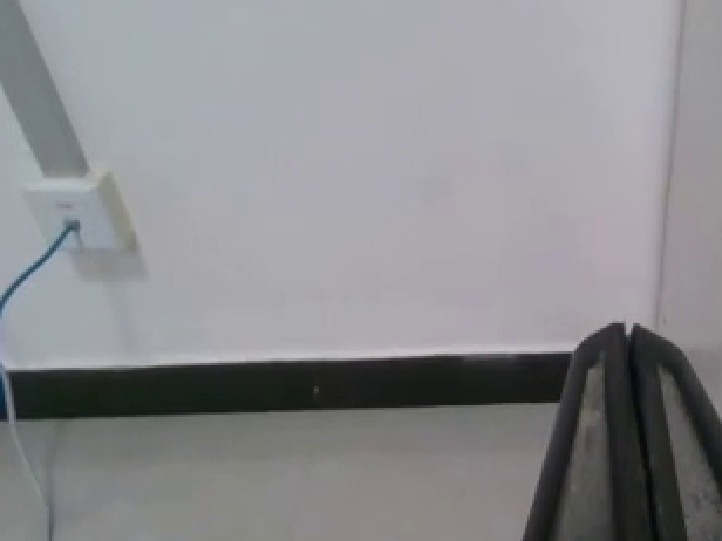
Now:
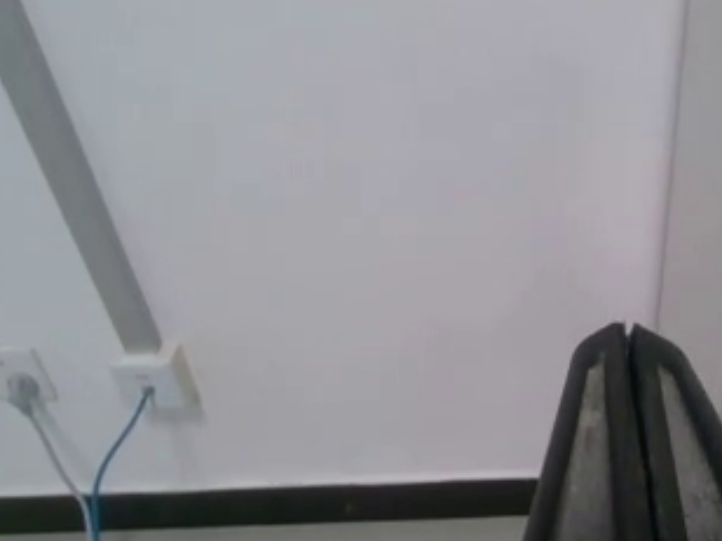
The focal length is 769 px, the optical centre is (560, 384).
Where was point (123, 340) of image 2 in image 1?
[39, 159]
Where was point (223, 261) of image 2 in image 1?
[152, 52]
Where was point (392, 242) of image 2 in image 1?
[353, 28]
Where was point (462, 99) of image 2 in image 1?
out of view
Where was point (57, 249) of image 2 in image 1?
out of view
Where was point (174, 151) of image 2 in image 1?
out of view
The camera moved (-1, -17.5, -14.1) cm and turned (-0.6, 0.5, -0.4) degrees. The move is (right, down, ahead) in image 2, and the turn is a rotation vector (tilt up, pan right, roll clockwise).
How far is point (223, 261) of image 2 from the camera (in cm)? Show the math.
In image 1: (152, 52)
Lens distortion: small
Without the rotation = (152, 52) rotated by (0.6, -0.5, 0.4) degrees = (144, 38)
Disparity in y = 38 - 261 = -223 px
Pixels from centre = 38 - 384 = -346 px
Depth = (focal length * move down - pixels from centre * move ahead) / disparity = (769 * (-17.5) - (-346) * (-14.1)) / (-223) = (-13457.5 - 4878.6) / (-223) = -18336.1 / (-223) = 82.2 cm
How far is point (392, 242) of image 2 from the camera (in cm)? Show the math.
In image 1: (353, 28)
Lens distortion: small
Without the rotation = (353, 28) rotated by (0.6, -0.5, 0.4) degrees = (347, 16)
Disparity in y = 16 - 242 = -226 px
Pixels from centre = 16 - 384 = -368 px
Depth = (focal length * move down - pixels from centre * move ahead) / disparity = (769 * (-17.5) - (-368) * (-14.1)) / (-226) = (-13457.5 - 5188.8) / (-226) = -18646.3 / (-226) = 82.5 cm
